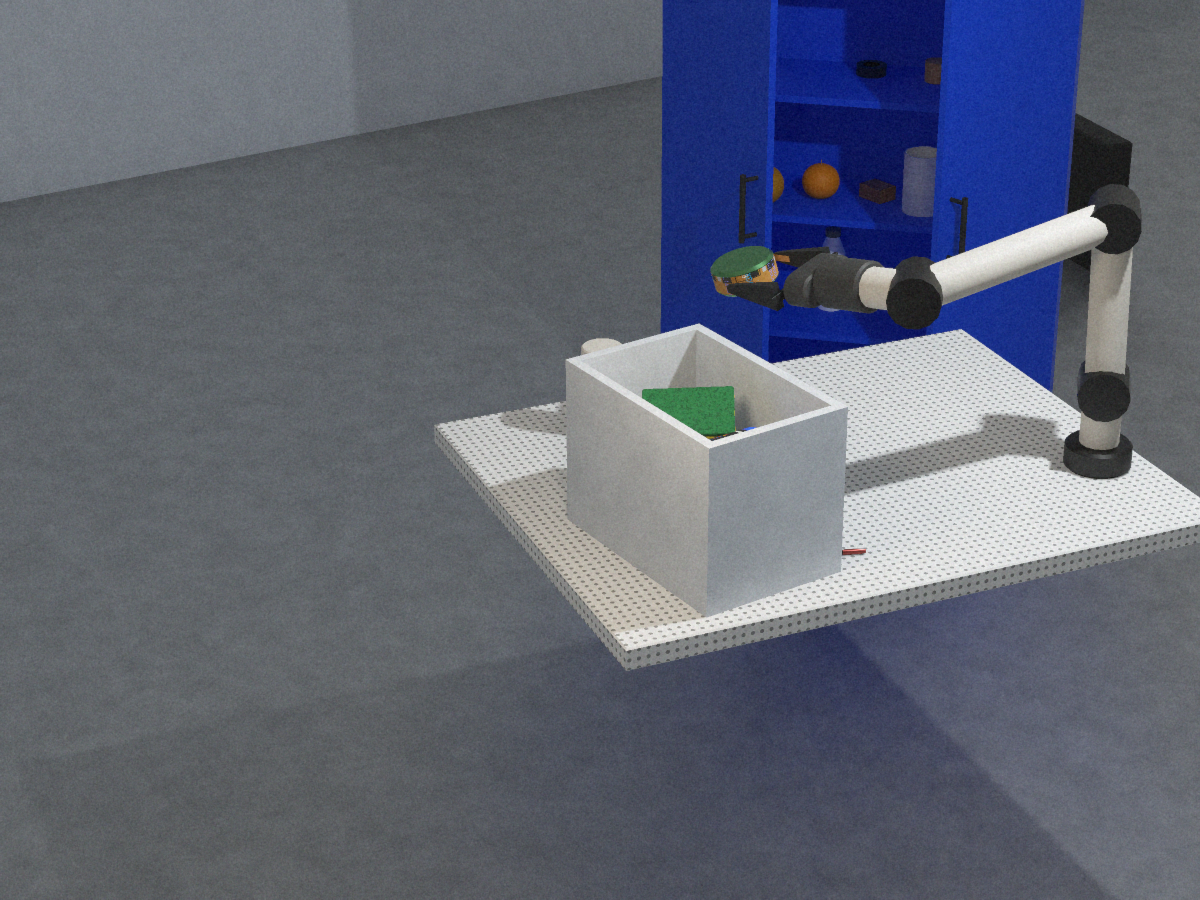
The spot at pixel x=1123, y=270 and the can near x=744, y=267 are 1.6 ft apart.
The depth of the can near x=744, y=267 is 10.5 ft.
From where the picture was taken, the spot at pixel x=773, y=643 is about 13.8 ft away.
